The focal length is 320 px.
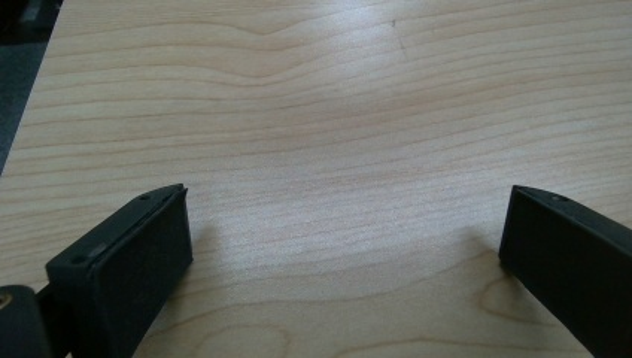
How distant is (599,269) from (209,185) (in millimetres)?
102

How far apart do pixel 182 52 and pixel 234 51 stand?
22mm

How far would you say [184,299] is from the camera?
9.3 cm

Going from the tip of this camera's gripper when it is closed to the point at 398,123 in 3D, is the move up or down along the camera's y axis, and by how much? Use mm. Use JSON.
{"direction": "up", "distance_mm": 28}

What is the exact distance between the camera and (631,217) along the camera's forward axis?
0.338 feet

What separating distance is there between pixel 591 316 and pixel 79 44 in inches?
7.62

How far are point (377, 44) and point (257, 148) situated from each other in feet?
0.229

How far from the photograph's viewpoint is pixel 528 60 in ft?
0.435

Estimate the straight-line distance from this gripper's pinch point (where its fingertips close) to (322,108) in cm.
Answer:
3.6

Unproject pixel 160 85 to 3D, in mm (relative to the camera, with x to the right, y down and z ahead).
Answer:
(-62, -37, 128)

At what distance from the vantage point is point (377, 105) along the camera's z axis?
12.3cm

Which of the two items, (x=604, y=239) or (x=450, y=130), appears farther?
(x=450, y=130)

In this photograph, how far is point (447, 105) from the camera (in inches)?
4.83

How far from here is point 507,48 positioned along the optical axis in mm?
136

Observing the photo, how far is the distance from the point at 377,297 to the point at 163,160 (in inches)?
3.33

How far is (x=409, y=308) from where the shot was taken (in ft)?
0.301

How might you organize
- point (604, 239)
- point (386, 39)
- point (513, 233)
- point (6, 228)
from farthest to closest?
point (386, 39), point (6, 228), point (513, 233), point (604, 239)

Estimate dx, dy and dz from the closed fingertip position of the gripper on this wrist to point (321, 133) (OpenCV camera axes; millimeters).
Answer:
(-8, -24, 4)

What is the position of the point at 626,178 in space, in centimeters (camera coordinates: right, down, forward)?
(10.5, 0.0, 10.9)

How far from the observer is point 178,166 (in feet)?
0.367

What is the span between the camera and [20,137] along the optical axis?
0.117m

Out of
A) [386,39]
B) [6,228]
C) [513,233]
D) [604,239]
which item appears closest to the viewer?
[604,239]

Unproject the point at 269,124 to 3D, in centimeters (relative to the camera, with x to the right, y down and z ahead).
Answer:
(-1.7, -2.0, 11.9)

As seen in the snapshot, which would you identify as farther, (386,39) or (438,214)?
(386,39)

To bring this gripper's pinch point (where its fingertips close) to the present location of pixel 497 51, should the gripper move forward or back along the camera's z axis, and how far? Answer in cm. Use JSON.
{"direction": "forward", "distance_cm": 2.1}

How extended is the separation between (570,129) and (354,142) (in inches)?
3.15
